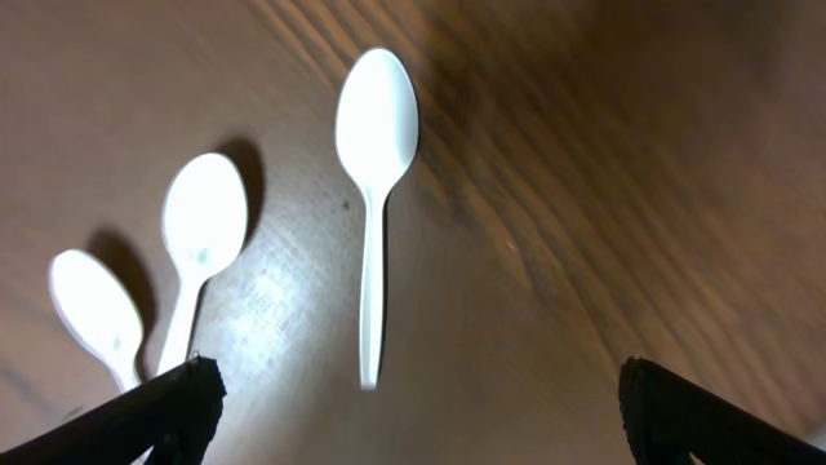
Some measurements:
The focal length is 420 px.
camera to the white plastic spoon at (377, 118) distance pls
Roughly 19.1 centimetres.
Would you say the white plastic spoon at (377, 118) is left or right of the gripper?
Left.
